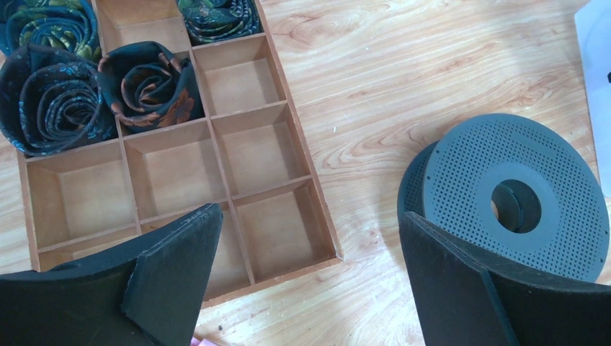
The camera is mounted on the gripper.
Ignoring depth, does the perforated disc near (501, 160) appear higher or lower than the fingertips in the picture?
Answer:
Higher
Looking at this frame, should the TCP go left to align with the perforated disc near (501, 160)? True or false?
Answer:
False
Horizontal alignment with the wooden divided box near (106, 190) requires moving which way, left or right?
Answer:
left
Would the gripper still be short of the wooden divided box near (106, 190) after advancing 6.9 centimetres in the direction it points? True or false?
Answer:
True
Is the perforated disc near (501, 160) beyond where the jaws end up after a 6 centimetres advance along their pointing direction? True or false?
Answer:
True
